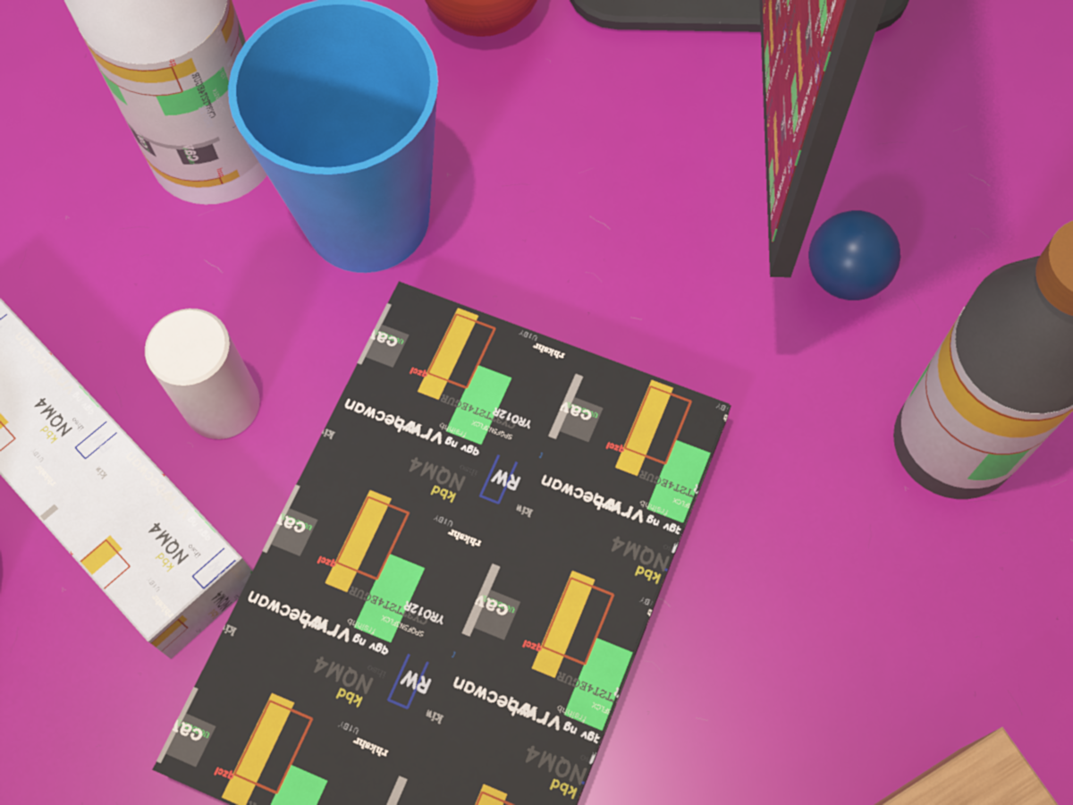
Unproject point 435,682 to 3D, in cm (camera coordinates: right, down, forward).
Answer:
(-3.9, 10.9, 53.3)

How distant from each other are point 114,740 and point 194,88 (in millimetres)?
267

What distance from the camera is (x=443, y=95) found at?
66.3cm

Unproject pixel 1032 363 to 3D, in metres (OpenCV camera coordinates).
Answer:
(0.169, -0.013, 0.467)

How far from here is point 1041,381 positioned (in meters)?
0.47

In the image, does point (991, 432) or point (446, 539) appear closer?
point (991, 432)

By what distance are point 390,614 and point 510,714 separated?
62mm

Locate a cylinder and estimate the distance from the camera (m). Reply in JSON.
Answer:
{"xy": [203, 373], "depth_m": 0.540}

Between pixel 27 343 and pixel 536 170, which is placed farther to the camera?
pixel 536 170

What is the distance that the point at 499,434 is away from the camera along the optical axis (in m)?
0.57

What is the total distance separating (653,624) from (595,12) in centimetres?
30.2

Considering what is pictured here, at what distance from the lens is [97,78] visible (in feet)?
2.19

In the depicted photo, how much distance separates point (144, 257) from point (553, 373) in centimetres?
20.3

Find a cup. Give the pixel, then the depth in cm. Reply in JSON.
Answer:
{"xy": [343, 115], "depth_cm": 61.2}

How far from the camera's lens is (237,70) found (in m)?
0.54

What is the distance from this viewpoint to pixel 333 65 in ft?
1.92

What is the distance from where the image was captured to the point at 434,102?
0.54 metres

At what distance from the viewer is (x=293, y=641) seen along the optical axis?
540mm

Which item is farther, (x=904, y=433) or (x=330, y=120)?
(x=330, y=120)
